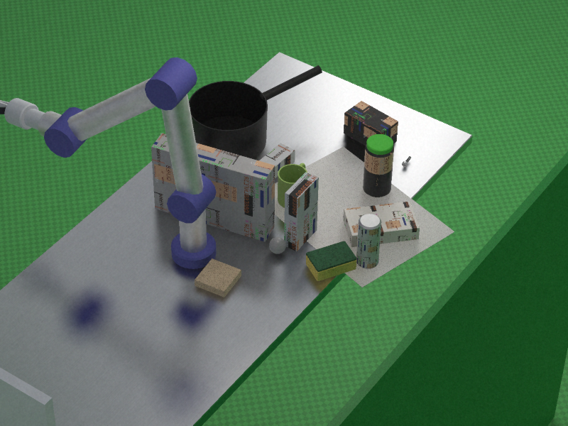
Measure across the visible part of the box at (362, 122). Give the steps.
Physical span ~ 15.2 cm
Endpoints: (344, 112), (396, 141)
Apparent span = sqrt((396 - 344)**2 + (141 - 112)**2) = 60 px
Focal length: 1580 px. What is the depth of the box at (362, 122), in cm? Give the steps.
Distance from the camera = focal length * physical span / apparent span = 1580 * 15.2 / 60 = 400.3 cm
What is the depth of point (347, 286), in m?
4.91
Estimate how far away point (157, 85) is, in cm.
337.5
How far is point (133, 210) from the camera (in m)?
3.85
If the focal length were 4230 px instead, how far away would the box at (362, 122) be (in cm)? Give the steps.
Distance from the camera = focal length * physical span / apparent span = 4230 * 15.2 / 60 = 1071.6 cm
